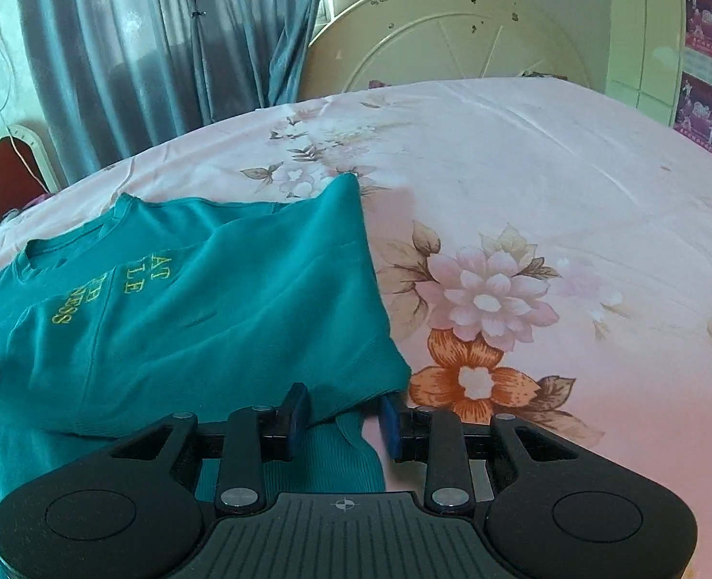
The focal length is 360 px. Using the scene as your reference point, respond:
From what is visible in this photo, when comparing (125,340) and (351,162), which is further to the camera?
(351,162)

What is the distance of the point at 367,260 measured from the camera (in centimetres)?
21.1

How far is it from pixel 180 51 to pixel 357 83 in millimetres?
800

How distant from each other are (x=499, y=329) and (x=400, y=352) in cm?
5.5

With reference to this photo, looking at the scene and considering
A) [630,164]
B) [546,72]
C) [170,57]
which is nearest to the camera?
[630,164]

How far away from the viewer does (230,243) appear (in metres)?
0.249

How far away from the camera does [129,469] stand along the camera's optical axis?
0.055 m

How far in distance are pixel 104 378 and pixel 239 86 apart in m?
1.497

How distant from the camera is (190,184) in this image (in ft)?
1.170

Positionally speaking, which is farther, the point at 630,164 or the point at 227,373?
the point at 630,164

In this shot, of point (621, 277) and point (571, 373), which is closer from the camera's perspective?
point (571, 373)

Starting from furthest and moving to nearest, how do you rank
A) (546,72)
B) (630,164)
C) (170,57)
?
(546,72) → (170,57) → (630,164)

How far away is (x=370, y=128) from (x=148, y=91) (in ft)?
4.373

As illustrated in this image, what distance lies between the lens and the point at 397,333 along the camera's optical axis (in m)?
0.185

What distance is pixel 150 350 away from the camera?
0.591 ft

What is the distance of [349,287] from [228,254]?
0.323 feet

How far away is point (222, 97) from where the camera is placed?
1.282 meters

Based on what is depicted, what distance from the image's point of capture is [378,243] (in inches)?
9.60

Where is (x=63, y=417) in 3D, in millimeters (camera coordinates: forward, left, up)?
(145, 169, -72)

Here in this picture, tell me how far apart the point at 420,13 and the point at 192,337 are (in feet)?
5.746

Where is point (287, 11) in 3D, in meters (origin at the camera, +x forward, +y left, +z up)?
(1.138, 0.272, 1.164)

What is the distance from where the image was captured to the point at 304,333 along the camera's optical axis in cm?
17.9

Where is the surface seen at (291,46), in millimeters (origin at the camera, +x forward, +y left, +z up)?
(1215, 255, 1011)
